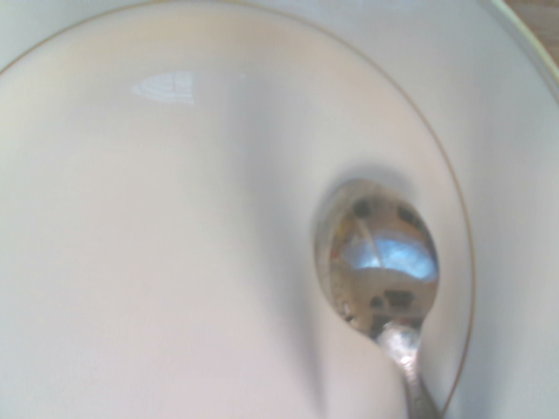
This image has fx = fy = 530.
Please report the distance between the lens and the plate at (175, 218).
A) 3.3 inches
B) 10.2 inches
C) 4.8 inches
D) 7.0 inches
D
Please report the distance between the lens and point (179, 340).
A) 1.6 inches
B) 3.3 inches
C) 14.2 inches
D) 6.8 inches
D
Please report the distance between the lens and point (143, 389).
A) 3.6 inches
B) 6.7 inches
B
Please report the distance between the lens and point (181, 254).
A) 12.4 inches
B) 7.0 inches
B
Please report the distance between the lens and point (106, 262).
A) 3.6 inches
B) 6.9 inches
B
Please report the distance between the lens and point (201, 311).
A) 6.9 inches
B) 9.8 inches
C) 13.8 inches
A
